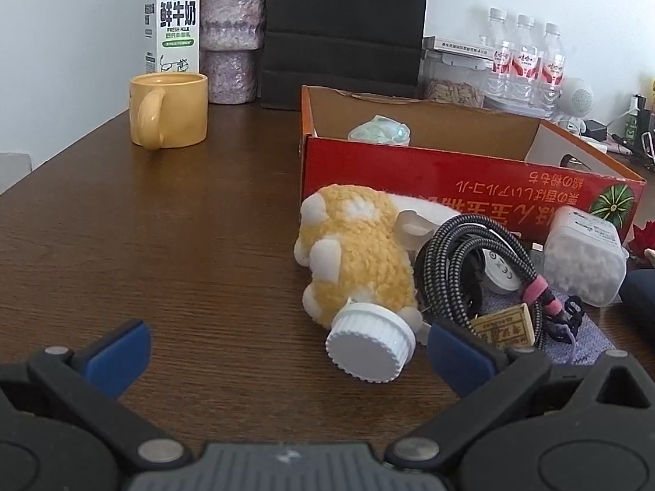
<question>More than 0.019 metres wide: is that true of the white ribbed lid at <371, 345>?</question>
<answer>Yes.</answer>
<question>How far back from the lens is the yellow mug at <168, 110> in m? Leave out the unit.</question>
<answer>0.464</answer>
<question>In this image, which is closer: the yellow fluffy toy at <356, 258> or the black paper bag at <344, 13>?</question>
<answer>yellow fluffy toy</answer>
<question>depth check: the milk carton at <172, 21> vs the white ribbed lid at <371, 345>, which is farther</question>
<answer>milk carton</answer>
